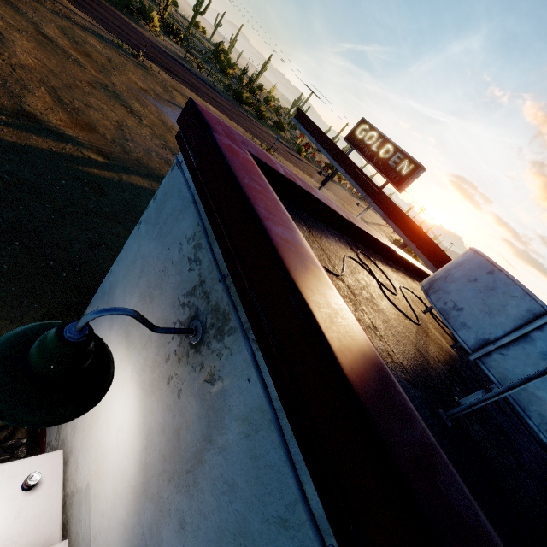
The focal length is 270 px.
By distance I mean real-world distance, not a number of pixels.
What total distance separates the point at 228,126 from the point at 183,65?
3233 centimetres

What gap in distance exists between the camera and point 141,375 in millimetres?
1681

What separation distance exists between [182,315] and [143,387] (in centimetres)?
56

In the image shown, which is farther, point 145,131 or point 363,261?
point 145,131

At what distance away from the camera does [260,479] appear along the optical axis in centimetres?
96

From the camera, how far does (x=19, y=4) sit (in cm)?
1160

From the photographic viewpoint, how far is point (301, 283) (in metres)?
0.96

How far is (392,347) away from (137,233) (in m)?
1.99

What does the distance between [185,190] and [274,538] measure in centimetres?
170

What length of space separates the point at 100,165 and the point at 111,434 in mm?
8698

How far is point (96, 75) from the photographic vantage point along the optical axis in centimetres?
1206

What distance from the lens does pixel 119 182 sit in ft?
26.9

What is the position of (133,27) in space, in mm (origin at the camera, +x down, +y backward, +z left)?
(-20566, -22891, 11696)

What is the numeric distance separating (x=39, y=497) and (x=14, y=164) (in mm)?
7111

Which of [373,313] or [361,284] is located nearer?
[373,313]

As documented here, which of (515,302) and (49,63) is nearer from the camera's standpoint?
(515,302)

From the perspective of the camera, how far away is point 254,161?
170 cm

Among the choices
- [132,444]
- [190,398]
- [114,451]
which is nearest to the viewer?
[190,398]

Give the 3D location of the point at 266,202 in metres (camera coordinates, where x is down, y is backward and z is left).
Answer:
(-0.34, -1.31, 0.03)

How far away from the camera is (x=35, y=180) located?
625 cm

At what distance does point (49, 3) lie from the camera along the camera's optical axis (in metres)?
13.7

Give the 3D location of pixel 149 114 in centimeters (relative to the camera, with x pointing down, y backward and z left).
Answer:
(-772, -1325, 598)

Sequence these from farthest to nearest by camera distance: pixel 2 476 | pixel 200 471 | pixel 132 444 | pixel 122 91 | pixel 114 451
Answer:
1. pixel 122 91
2. pixel 2 476
3. pixel 114 451
4. pixel 132 444
5. pixel 200 471
